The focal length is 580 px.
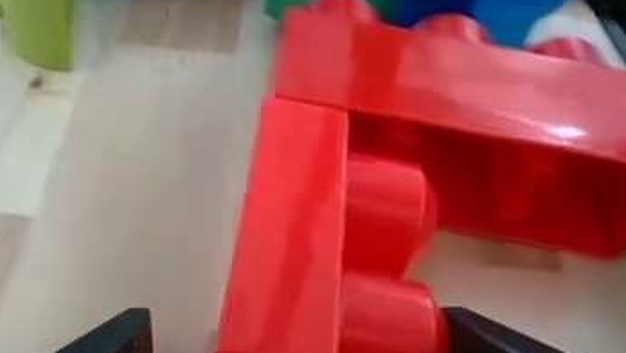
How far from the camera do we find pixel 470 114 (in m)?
0.136

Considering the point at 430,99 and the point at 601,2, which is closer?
the point at 430,99

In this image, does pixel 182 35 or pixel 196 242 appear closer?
pixel 196 242

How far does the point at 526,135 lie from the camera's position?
0.134 metres

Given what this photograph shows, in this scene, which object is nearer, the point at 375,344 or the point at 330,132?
the point at 375,344

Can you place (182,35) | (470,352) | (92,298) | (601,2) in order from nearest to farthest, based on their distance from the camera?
1. (470,352)
2. (92,298)
3. (182,35)
4. (601,2)

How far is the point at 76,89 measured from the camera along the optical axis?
0.541 feet

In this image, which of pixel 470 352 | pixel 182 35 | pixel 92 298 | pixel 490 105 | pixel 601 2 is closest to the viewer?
pixel 470 352

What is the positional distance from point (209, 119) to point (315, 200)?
69mm

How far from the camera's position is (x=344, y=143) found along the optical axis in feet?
0.396

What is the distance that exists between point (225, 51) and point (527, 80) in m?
0.092

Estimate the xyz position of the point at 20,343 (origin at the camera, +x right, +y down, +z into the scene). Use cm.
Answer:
(-5.8, 3.3, 10.8)

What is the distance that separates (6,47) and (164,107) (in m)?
0.054

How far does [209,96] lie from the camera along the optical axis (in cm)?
17.3

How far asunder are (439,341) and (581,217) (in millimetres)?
72

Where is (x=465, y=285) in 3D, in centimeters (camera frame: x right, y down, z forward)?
(3.6, 2.6, 14.2)

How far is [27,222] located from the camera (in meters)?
0.129

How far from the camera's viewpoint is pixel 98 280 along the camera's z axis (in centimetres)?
12.2

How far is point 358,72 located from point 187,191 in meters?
0.050

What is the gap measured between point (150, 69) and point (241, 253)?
0.327 ft

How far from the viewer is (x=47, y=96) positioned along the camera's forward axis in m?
0.161

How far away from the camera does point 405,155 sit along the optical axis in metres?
0.144

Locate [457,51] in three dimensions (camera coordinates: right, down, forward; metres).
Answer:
(0.035, -0.031, 0.153)
